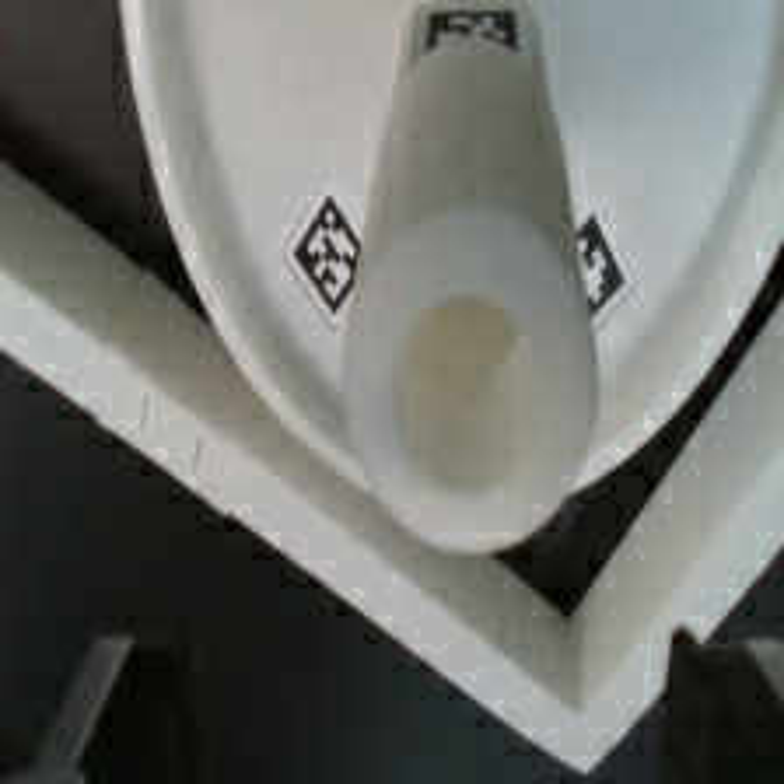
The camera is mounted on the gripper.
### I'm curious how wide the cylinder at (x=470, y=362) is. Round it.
4 cm

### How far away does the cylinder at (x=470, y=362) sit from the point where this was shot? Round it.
12 cm

